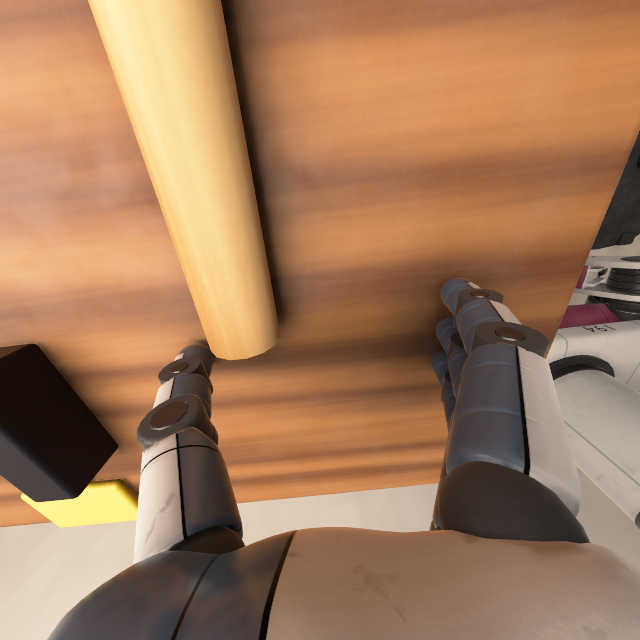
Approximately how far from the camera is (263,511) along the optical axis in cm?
116.3

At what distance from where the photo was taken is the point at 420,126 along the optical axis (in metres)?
0.097

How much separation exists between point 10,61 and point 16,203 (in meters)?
0.054

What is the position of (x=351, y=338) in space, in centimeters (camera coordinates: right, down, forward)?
(2.0, 1.2, 14.4)

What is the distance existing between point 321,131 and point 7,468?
9.84 inches

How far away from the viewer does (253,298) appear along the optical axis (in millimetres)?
97

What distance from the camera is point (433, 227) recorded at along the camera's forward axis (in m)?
0.115

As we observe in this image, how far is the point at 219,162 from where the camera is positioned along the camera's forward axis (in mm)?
74

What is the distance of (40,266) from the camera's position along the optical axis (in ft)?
0.387

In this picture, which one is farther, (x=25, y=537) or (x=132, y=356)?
(x=25, y=537)

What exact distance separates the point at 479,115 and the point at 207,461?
16.7 centimetres

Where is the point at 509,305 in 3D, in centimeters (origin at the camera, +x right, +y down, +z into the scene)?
(11.5, -0.9, 13.7)

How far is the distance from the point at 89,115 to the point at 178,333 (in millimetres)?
103

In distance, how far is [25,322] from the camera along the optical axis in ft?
0.432

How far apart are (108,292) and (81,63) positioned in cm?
9.5

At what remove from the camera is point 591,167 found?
0.106 meters

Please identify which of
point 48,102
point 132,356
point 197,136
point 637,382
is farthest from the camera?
point 637,382

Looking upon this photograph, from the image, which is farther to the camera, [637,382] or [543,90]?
[637,382]

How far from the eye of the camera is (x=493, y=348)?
2.47 inches

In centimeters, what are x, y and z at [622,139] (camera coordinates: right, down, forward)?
(13.6, -8.1, 10.1)

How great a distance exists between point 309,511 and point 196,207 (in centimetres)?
146.4

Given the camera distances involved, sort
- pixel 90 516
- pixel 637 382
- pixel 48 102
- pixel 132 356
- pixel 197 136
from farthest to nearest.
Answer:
1. pixel 637 382
2. pixel 90 516
3. pixel 132 356
4. pixel 48 102
5. pixel 197 136

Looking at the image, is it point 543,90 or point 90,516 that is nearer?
point 543,90
